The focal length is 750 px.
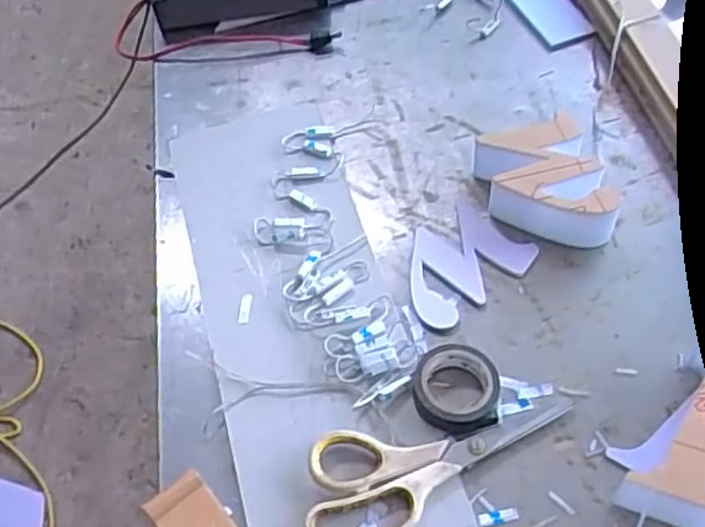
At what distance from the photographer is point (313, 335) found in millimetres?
549

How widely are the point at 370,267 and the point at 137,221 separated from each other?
1.162m

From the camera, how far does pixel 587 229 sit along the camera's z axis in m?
0.572

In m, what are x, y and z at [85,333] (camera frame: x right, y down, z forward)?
(-0.532, 0.139, 1.492)

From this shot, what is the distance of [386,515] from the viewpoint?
471 mm

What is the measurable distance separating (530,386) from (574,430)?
4.1 cm

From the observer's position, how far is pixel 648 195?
2.016 feet

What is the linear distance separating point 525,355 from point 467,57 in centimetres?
33.3

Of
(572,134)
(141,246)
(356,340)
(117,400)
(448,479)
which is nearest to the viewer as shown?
(448,479)

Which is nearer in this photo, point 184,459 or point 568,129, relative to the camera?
point 184,459

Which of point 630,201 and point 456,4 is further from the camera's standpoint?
point 456,4

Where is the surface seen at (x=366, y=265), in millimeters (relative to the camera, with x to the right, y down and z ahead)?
(11, 1, 583)

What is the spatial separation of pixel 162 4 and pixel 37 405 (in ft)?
2.955

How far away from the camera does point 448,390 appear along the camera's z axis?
524 millimetres

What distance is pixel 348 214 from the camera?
0.620 metres

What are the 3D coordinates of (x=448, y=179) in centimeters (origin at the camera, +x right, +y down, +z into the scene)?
(8.1, -7.2, 63.7)

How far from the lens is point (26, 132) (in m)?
1.881

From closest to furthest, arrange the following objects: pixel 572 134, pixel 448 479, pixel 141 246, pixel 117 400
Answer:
pixel 448 479
pixel 572 134
pixel 117 400
pixel 141 246

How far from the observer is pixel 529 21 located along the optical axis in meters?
0.742

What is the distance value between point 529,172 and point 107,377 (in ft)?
3.501

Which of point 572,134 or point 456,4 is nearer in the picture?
point 572,134

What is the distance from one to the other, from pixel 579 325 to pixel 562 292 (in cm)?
2.9

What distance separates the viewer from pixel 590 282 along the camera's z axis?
0.565 metres
